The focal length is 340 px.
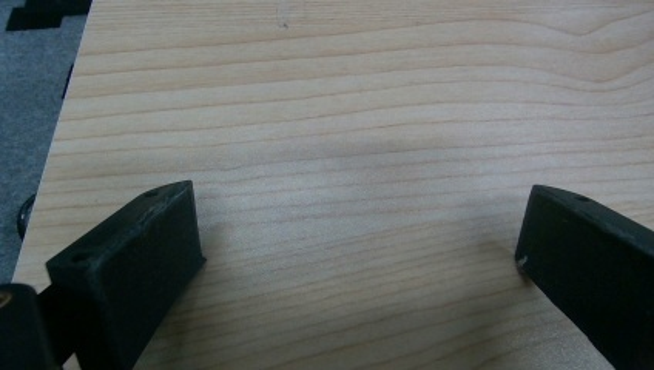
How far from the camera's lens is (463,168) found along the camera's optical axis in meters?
0.113

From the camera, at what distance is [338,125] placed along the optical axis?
0.120 m

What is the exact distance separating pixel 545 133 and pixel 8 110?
3.611ft

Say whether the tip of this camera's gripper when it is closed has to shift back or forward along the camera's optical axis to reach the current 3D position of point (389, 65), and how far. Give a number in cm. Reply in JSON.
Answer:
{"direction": "forward", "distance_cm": 1.8}

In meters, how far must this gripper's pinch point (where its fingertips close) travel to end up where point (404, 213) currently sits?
0.017

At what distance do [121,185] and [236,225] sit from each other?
42mm

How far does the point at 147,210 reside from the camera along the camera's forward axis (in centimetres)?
6.8

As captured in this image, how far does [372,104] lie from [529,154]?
5.8 cm

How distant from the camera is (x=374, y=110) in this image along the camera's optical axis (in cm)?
12.3

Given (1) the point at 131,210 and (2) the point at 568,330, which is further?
(2) the point at 568,330

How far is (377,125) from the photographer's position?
120 mm

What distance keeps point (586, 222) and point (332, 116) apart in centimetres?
8.1

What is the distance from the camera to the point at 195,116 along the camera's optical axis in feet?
0.395

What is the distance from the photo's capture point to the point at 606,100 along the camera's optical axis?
125 millimetres

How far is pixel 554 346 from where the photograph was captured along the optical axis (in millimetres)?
90

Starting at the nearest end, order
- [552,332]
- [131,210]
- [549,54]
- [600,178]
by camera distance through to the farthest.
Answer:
[131,210], [552,332], [600,178], [549,54]

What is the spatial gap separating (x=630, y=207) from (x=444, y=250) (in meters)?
0.064

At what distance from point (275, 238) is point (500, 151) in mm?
82

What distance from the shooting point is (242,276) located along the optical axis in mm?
98

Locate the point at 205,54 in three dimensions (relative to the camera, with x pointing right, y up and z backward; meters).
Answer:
(-0.048, 0.052, -0.132)

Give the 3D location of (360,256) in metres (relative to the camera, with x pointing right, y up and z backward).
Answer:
(0.010, -0.021, -0.100)

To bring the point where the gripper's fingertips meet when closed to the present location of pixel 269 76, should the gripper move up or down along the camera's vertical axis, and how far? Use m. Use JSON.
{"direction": "up", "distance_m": 0.049}

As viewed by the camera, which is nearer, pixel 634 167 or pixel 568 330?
pixel 568 330

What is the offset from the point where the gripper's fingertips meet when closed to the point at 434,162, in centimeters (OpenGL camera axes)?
(2.7, 1.5, 0.0)

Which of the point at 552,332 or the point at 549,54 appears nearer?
the point at 552,332

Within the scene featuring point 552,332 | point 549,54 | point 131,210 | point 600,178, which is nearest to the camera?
point 131,210

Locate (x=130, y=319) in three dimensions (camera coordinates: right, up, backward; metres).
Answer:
(-0.037, -0.025, -0.062)
